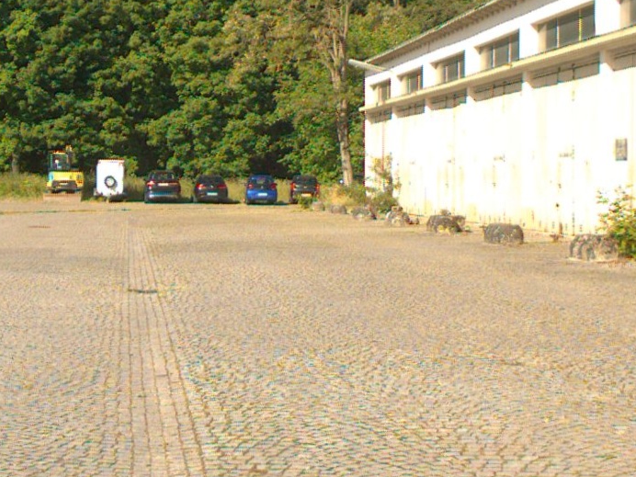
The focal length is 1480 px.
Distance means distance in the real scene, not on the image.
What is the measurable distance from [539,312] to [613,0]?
15.9m

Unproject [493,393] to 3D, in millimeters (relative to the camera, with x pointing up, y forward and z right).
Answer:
(-1012, 10430, 1185)

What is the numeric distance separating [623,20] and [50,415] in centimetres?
2309

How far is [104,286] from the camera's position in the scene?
2178 cm

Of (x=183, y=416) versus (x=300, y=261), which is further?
(x=300, y=261)

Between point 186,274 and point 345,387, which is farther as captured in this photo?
point 186,274

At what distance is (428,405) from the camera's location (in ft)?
32.5

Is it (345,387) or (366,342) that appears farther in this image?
(366,342)

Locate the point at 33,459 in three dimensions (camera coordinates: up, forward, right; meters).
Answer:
(-1.18, 8.24, -1.59)

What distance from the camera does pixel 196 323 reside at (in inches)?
634

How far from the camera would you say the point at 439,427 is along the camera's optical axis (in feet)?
29.6

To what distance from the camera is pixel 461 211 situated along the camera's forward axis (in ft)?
147

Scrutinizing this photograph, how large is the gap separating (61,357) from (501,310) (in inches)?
220

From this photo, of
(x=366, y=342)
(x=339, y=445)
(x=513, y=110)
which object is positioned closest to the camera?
(x=339, y=445)

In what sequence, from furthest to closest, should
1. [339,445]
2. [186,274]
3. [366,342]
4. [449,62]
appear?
1. [449,62]
2. [186,274]
3. [366,342]
4. [339,445]

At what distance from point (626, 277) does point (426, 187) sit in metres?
28.4

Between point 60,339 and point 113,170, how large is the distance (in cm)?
6311

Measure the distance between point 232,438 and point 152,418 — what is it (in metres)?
1.04

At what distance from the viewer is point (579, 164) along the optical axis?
33318 millimetres

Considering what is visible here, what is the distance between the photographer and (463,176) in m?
44.1

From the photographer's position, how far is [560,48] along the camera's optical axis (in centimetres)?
3297

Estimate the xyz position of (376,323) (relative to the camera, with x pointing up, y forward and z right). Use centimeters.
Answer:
(-83, 1544, 59)

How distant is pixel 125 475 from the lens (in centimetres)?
797
